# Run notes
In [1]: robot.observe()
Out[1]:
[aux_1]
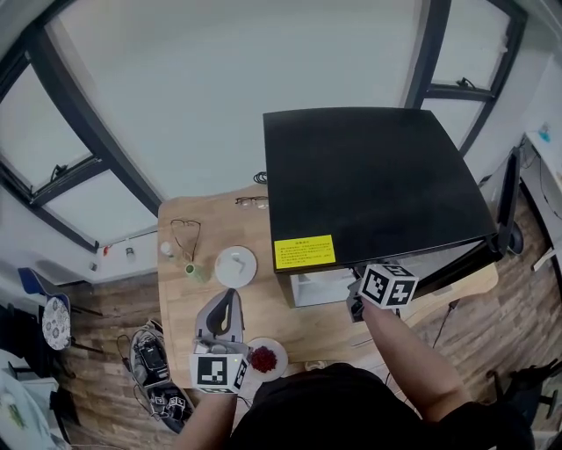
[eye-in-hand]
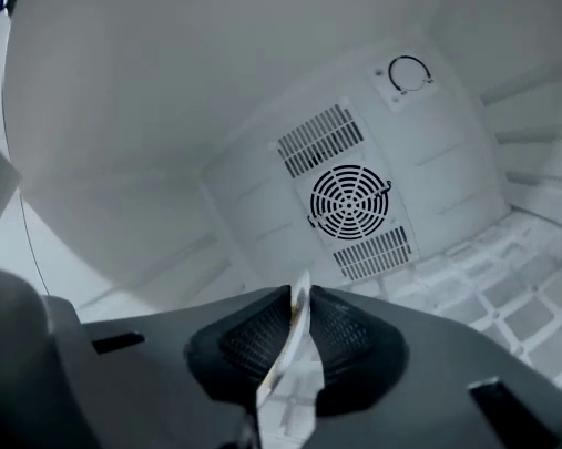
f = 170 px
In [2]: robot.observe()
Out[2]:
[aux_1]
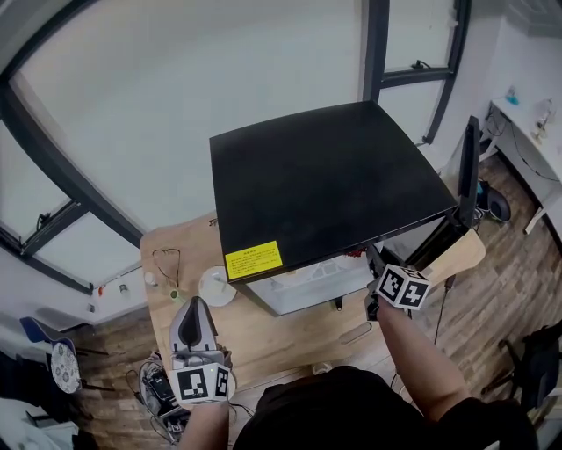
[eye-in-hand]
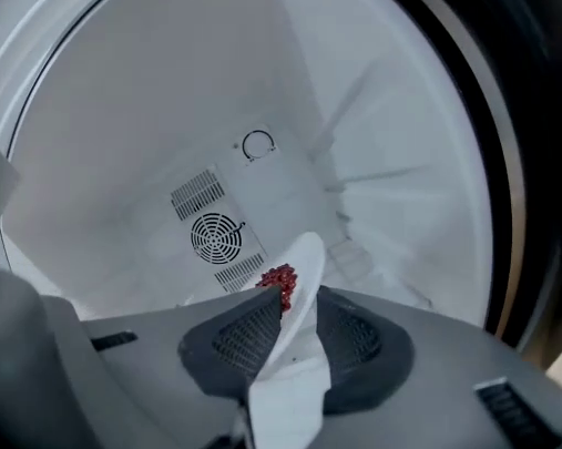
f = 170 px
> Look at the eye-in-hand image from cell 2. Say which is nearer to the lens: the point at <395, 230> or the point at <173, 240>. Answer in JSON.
{"estimate": "point at <395, 230>"}
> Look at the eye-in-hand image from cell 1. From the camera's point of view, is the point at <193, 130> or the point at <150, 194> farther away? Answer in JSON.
{"estimate": "point at <150, 194>"}
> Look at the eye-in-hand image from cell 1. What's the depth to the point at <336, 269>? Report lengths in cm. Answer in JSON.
{"estimate_cm": 20.0}
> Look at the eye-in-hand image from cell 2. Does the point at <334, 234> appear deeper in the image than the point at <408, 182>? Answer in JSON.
{"estimate": true}
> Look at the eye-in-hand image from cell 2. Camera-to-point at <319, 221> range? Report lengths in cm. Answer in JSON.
{"estimate_cm": 23.7}
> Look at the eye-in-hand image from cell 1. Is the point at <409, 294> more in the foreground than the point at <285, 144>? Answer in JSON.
{"estimate": true}
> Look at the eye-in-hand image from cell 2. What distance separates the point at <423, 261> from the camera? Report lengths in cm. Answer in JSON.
{"estimate_cm": 7.0}
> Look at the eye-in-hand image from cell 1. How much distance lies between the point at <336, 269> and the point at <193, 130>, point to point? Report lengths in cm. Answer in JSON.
{"estimate_cm": 22.0}
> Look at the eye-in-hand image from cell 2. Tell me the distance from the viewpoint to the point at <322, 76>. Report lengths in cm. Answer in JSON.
{"estimate_cm": 6.4}
